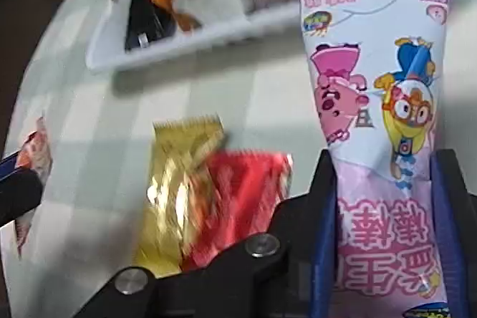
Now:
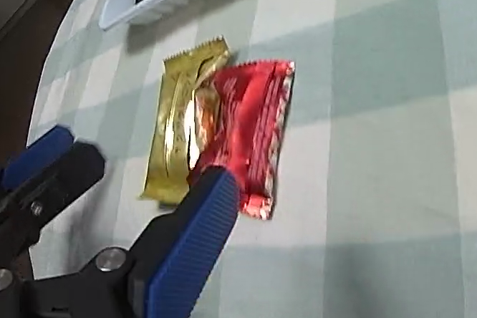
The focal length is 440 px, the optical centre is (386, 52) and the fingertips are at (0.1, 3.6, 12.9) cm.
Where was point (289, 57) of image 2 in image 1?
[286, 151]
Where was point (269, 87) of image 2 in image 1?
[266, 184]
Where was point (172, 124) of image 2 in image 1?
[165, 204]
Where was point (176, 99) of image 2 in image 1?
[168, 177]
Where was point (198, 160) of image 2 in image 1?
[191, 248]
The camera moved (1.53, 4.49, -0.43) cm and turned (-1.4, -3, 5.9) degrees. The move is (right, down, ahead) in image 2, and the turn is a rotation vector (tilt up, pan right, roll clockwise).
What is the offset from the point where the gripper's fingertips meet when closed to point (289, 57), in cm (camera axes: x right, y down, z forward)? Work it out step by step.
Same point in image 1: (286, 151)
Lens distortion: small
Without the rotation = (286, 151) rotated by (1.4, 3, -5.9) degrees = (320, 147)
Disparity in y = 147 − 57 = 90 px
Pixels from centre = 147 − 52 = 95 px
Depth = (focal length × move down − pixels from centre × move ahead) / disparity = (440 × 4.49 − 95 × (-0.43)) / 90 = (1975.6 − (-40.85)) / 90 = 2016.45 / 90 = 22.4 cm
Right of the camera = (x − centre x) × depth / focal length = (289 − 386) × 22.4 / 440 = -4.9 cm
Down from the camera = (y − centre y) × depth / focal length = (57 − 52) × 22.4 / 440 = 0.3 cm
From the fingertips = (right, down, depth) − fingertips = (-4.9, 0.3, 22.4) − (0.1, 3.6, 12.9) = (-5.0, -3.3, 9.5) cm
Between the fingers? no
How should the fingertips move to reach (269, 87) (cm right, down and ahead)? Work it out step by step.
Same point in image 1: (266, 184)
Lens distortion: too large to triangulate
Depth by eye ≈ 20.0 cm
Right of the camera = (x − centre x) × depth / focal length = (269 − 386) × 20.0 / 440 = -5.3 cm
Down from the camera = (y − centre y) × depth / focal length = (87 − 52) × 20.0 / 440 = 1.6 cm
From the fingertips = (right, down, depth) − fingertips = (-5.3, 1.6, 20.0) − (0.1, 3.6, 12.9) = (-5.4, -2.0, 7.1) cm
Between the fingers? no
